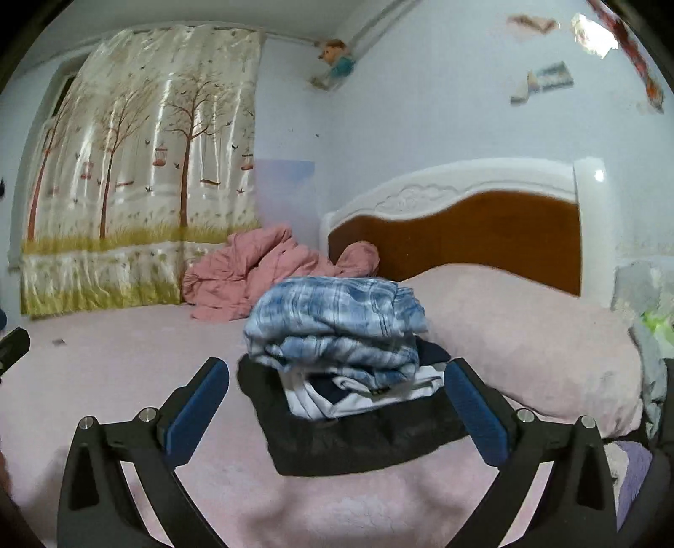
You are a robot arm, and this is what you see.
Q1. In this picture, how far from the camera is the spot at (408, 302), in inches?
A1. 12.5 in.

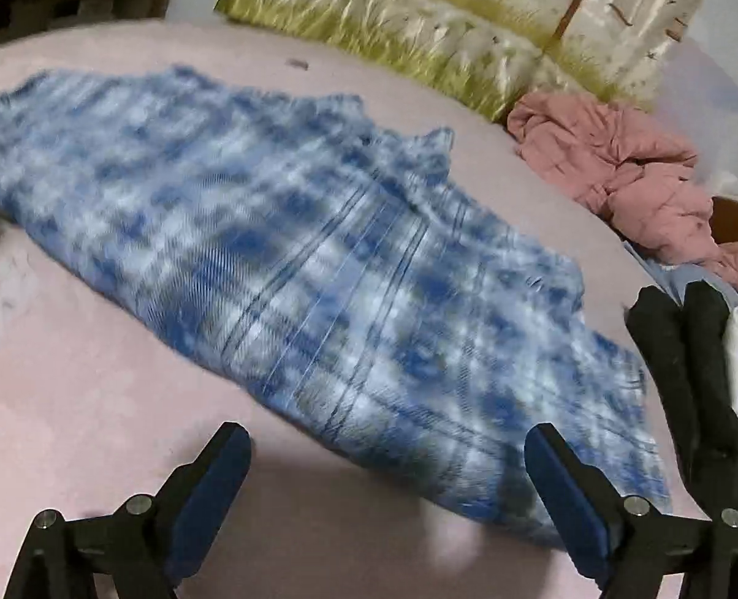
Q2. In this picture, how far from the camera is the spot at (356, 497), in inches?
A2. 4.7 in.

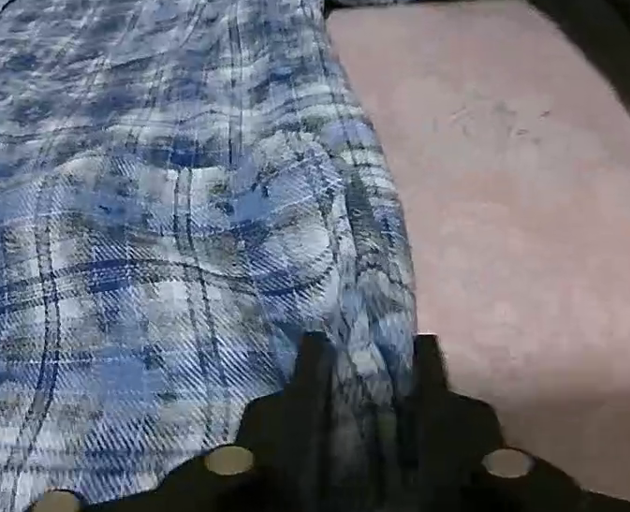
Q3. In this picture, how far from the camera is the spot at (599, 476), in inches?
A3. 4.1 in.

